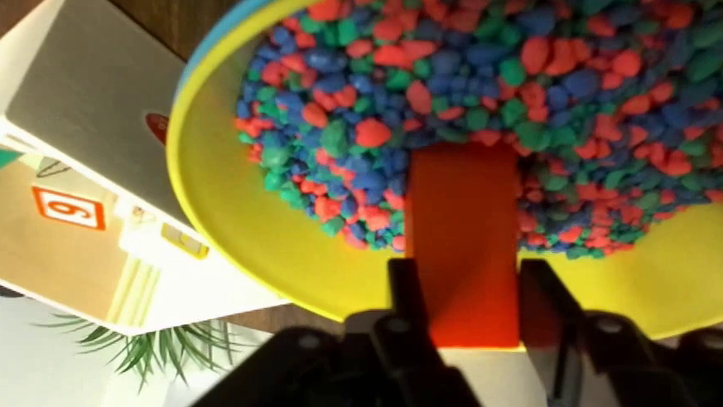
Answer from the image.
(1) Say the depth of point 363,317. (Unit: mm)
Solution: 144 millimetres
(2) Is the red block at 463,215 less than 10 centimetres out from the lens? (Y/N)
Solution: N
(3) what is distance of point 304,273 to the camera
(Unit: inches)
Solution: 9.0 inches
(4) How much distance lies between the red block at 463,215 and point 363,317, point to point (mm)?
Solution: 44 millimetres
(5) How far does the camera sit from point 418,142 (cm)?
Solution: 16.9 centimetres
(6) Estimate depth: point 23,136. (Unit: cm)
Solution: 17.6 centimetres
